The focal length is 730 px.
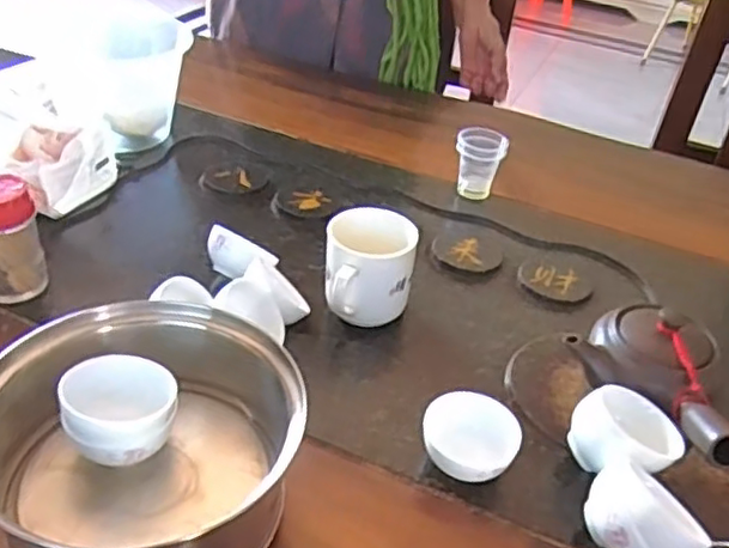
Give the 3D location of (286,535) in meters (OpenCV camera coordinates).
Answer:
(-0.044, 0.149, 0.418)

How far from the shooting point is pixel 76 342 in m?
0.421

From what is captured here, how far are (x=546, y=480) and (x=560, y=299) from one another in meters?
0.204

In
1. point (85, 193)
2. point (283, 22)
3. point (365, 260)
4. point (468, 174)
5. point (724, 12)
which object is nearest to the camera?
point (365, 260)

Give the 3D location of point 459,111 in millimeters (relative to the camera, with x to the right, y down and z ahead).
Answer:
(127, -218, 976)

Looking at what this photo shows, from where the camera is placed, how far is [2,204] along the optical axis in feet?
1.760

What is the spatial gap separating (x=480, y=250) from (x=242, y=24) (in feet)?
1.901

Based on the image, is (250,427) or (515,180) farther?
(515,180)

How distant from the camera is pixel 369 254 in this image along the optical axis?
22.36 inches

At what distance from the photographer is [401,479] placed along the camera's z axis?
0.467 m

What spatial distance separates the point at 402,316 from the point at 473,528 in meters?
0.213

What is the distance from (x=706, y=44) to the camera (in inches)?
50.85

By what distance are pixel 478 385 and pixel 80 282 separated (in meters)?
0.391

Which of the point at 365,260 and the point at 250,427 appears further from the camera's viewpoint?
the point at 365,260

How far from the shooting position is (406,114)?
37.04 inches

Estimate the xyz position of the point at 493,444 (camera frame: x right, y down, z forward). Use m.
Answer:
(0.082, 0.109, 0.465)

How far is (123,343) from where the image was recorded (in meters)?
0.415

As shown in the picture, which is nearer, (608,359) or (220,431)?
(220,431)

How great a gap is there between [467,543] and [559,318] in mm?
248

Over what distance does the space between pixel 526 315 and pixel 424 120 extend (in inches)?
15.28

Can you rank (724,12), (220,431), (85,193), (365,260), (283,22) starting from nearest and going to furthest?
(220,431) → (365,260) → (85,193) → (283,22) → (724,12)

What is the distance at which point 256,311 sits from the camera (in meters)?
0.539

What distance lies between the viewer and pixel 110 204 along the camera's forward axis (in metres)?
0.713
